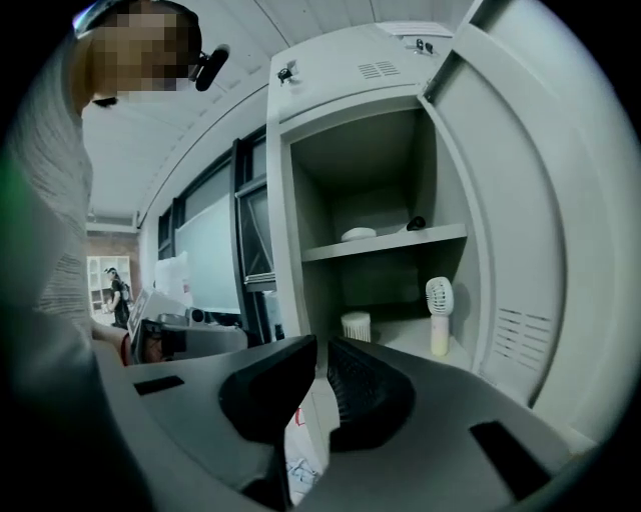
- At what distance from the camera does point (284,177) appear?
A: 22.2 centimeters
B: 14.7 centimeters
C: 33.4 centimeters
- A: 22.2 centimeters
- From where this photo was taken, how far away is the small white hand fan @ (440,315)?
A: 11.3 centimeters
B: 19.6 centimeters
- B: 19.6 centimeters
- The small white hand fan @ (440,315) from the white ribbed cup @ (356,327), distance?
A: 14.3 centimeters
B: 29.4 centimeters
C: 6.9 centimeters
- A: 14.3 centimeters
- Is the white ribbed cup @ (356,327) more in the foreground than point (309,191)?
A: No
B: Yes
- B: Yes
